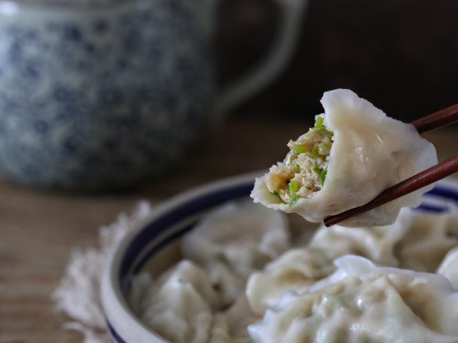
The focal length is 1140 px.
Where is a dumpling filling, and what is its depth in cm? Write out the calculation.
Pixel: (302, 165)
Opposite edges: (280, 199), (326, 128)
Span in pixels = sqrt((326 - 280)**2 + (199 - 128)**2) = 85 px
Real span ~ 2.4 cm
Depth = focal length * real span / span in pixels = 1140 * 2.4 / 85 = 32.2 cm
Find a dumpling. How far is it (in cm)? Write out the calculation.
Pixel: (346, 164)
Opposite edges: (251, 196), (427, 141)
Span in pixels = sqrt((427 - 251)**2 + (196 - 141)**2) = 184 px
Real span ~ 5.4 cm
Depth = focal length * real span / span in pixels = 1140 * 5.4 / 184 = 33.5 cm
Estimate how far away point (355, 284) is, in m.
0.36
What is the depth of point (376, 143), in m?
0.34
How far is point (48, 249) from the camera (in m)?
0.48
